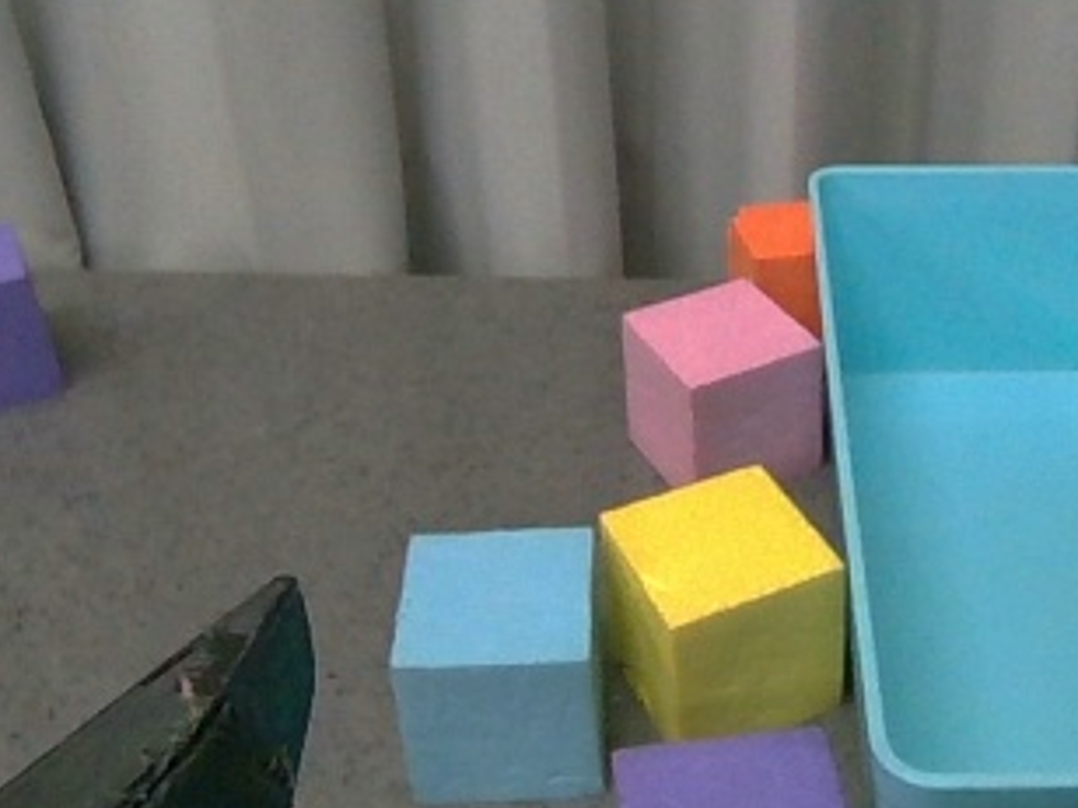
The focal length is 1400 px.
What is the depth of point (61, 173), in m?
0.71
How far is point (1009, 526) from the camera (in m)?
0.54
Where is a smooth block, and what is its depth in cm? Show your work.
Location: (495, 655)
Edges: (487, 532), (503, 797)
Span in the image = √((503 - 487)² + (797 - 532)²) = 265 px
Physical span ≈ 8.2 cm
Depth = focal length × physical span / span in the image = 1400 × 8.2 / 265 = 43.3 cm
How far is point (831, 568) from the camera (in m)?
0.43
